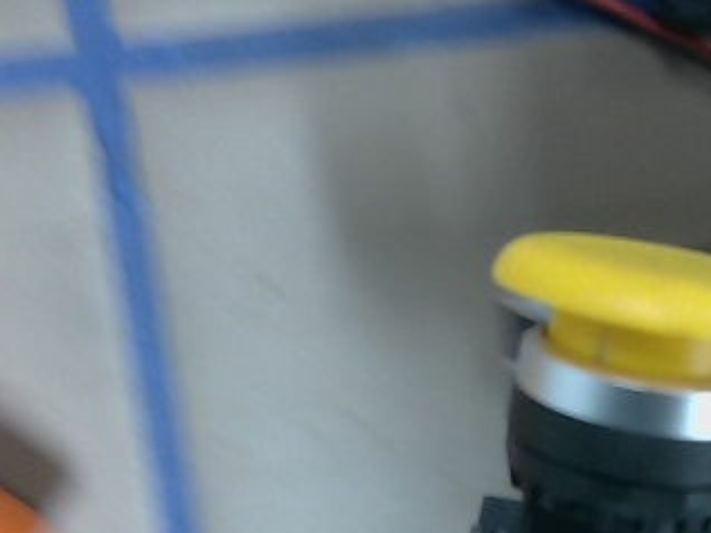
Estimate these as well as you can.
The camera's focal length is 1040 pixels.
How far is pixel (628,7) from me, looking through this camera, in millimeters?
240 mm

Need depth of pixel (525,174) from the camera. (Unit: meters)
0.252 m

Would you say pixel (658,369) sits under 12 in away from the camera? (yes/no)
Yes

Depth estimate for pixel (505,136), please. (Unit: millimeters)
250 mm

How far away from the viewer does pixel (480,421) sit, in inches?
10.6 in

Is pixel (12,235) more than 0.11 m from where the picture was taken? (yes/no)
Yes

